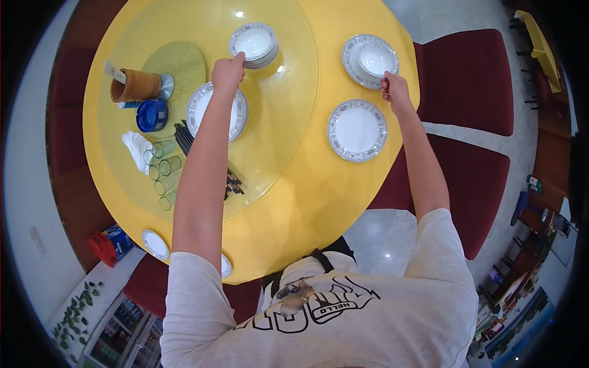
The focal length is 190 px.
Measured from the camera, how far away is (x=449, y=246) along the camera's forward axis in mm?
210

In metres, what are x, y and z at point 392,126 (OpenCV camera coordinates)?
(0.290, -0.164, 0.500)

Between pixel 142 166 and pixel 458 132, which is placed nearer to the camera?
pixel 142 166

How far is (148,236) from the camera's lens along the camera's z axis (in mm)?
657

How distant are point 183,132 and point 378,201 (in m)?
0.844

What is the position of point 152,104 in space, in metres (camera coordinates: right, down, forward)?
(-0.433, -0.231, 0.413)

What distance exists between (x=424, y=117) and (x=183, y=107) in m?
0.972

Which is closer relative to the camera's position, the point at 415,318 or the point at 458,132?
the point at 415,318

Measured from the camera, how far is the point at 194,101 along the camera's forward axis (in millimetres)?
425

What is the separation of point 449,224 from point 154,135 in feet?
2.757

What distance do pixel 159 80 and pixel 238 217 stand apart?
535 mm

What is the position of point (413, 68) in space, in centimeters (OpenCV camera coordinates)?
(37.6, -35.7, 43.5)

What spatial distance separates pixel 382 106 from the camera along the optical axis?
483 mm

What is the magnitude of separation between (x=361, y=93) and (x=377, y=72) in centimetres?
8.5

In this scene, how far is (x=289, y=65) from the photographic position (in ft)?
1.462

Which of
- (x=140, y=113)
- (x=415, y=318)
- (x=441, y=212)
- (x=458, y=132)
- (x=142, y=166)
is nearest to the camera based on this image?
(x=415, y=318)

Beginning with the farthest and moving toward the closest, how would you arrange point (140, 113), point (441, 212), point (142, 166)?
1. point (142, 166)
2. point (140, 113)
3. point (441, 212)

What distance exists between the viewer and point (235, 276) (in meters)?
0.694

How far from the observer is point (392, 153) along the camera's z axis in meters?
0.526

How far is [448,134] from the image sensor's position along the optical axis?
118.8 cm

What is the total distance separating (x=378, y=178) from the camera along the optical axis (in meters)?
0.551

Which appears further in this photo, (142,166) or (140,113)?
(142,166)

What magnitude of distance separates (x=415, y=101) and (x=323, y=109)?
11.90 inches
